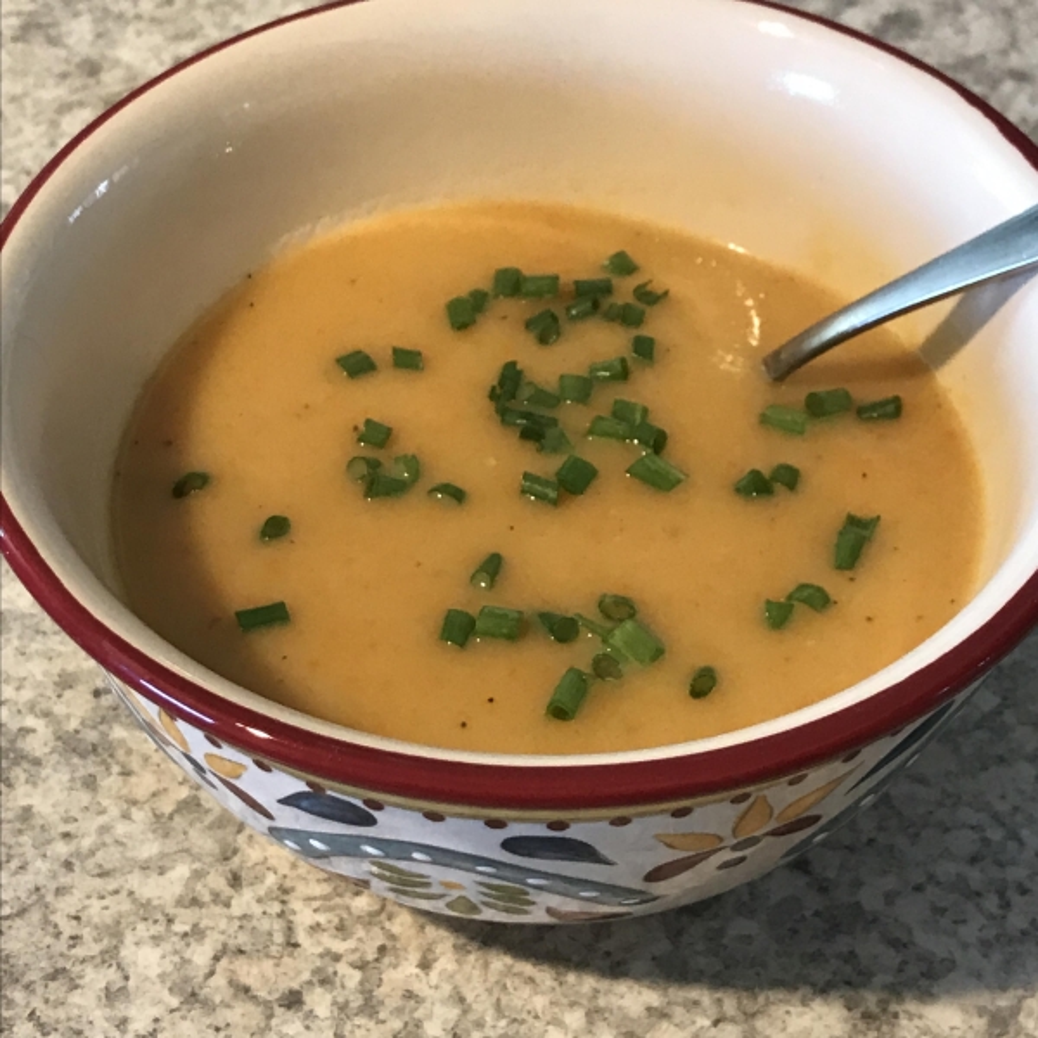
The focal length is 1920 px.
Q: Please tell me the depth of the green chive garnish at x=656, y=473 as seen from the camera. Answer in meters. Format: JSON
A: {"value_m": 0.268}
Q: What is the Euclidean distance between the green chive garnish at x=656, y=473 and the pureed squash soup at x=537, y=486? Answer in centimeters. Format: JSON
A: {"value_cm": 1.7}
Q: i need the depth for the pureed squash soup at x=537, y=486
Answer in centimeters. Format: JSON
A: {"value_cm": 26.6}
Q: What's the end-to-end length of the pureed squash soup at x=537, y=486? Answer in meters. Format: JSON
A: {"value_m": 0.120}
